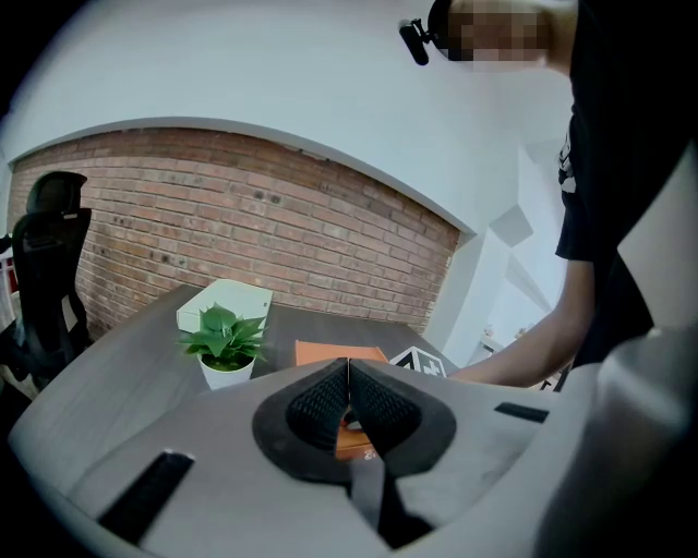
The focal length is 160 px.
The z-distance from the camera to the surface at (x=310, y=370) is 8.3 centimeters.
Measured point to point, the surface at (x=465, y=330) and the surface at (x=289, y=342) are 106.8 centimeters apart.
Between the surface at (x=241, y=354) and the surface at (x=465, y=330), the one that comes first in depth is the surface at (x=241, y=354).
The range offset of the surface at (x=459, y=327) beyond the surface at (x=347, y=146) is 39.0 centimeters.
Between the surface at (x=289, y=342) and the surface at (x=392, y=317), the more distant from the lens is the surface at (x=392, y=317).
